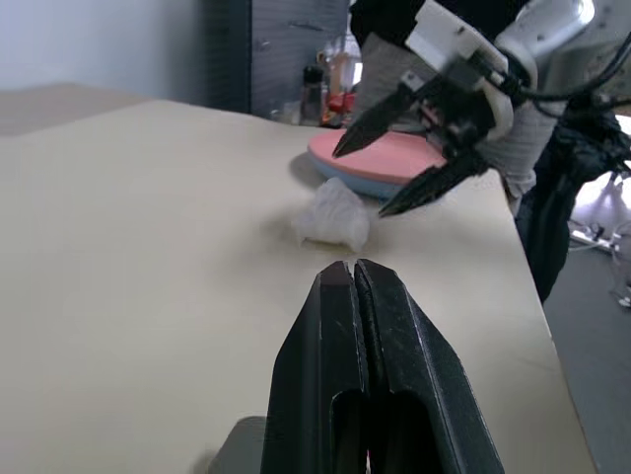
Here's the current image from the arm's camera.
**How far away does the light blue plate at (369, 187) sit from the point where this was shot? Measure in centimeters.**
39.7 centimeters

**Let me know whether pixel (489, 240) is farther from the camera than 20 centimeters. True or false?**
true

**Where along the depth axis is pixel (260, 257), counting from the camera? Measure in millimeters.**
295 millimeters

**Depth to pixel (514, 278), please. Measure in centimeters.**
30.8 centimeters

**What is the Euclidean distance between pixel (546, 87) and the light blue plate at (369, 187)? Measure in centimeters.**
17.2 centimeters

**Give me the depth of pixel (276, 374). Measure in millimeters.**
63 millimeters

